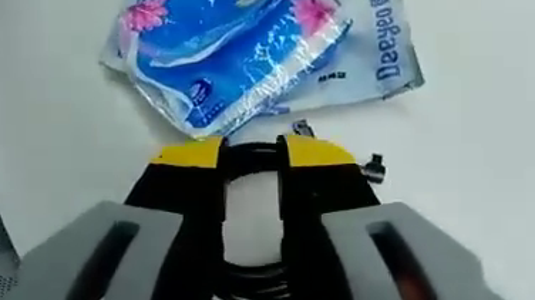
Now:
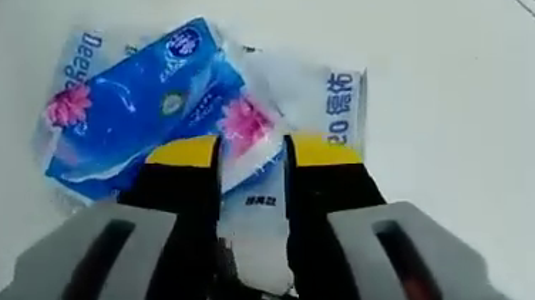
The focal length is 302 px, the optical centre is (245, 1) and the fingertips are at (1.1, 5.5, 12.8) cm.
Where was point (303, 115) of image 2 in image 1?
[354, 7]
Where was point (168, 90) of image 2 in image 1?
out of view
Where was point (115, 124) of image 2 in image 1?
[199, 17]
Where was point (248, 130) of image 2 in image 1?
[314, 17]
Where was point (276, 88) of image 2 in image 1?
out of view
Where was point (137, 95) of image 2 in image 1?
out of view
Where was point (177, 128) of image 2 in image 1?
[254, 15]
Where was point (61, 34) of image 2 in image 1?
out of view
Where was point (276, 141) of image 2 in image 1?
[337, 25]
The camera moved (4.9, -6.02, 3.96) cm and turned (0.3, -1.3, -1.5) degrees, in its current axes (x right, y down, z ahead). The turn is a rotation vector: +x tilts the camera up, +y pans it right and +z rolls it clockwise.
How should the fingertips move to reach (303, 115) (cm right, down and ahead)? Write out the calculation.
Same point in image 1: (354, 7)
Lens distortion: too large to triangulate
Depth: about 16.8 cm
Right of the camera: about 3.5 cm
Down from the camera: about 6.8 cm
From the fingertips = (right, down, depth) - fingertips = (3.5, 6.8, 16.8) - (1.1, 5.5, 12.8) = (2.4, 1.3, 4.0) cm
Is that point where the fingertips would close? no
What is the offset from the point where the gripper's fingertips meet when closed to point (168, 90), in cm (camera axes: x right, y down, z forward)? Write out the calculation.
Same point in image 1: out of view, so can't triangulate
Depth: about 17.1 cm
Right of the camera: about -4.6 cm
Down from the camera: about 5.3 cm
From the fingertips = (right, down, depth) - fingertips = (-4.6, 5.3, 17.1) - (1.1, 5.5, 12.8) = (-5.7, -0.2, 4.3) cm
Is that point where the fingertips would close? no
